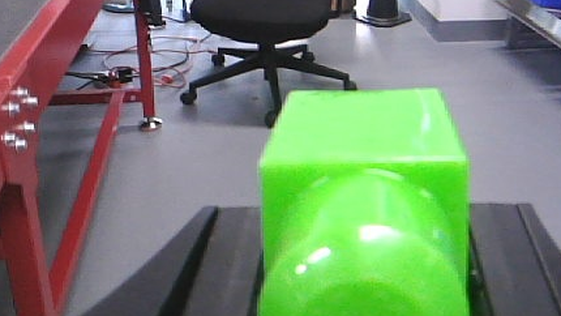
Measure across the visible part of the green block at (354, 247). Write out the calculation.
True size ≈ 2.8 cm
Endpoints: (262, 247), (469, 247)
Apparent size = 469 − 262 = 207 px
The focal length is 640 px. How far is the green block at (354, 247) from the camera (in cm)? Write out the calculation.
Distance = focal length × true size / apparent size = 640 × 2.8 / 207 = 8.7 cm
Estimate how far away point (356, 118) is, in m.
0.101
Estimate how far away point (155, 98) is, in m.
2.672
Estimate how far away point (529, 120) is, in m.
2.633
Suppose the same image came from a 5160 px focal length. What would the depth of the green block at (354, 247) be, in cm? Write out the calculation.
Distance = focal length × true size / apparent size = 5160 × 2.8 / 207 = 69.8 cm
